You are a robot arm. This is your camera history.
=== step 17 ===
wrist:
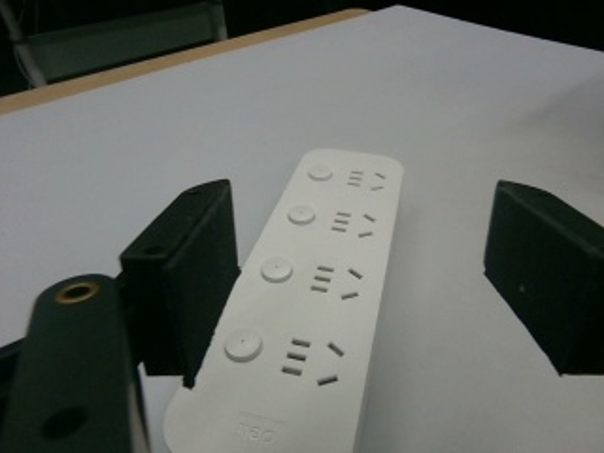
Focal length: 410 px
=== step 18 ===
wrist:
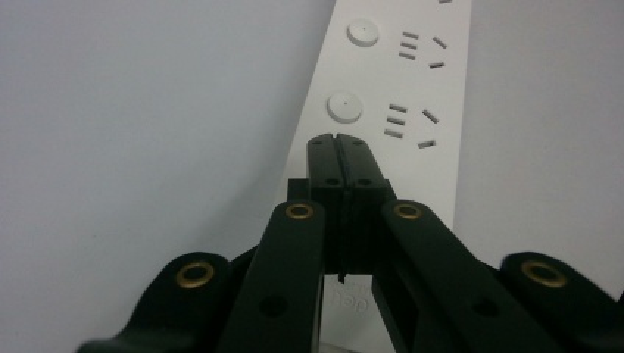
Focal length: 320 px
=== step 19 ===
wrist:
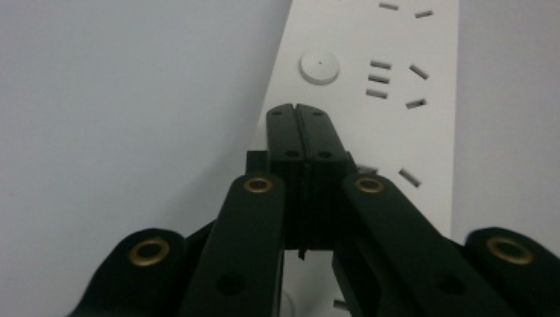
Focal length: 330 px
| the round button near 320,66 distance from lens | 5.0 inches |
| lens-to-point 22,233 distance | 5.2 inches |
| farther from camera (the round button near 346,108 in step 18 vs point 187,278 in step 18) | The round button near 346,108 in step 18 |
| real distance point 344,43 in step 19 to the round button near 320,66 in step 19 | 0.7 inches |
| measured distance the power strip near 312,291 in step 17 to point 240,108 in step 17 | 10.8 inches |
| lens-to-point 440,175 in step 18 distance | 5.2 inches |
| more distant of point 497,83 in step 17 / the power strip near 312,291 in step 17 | Point 497,83 in step 17 |
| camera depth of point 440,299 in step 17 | 8.6 inches |
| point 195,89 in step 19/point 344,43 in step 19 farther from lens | Point 195,89 in step 19 |
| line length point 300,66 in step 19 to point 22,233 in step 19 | 5.1 inches |
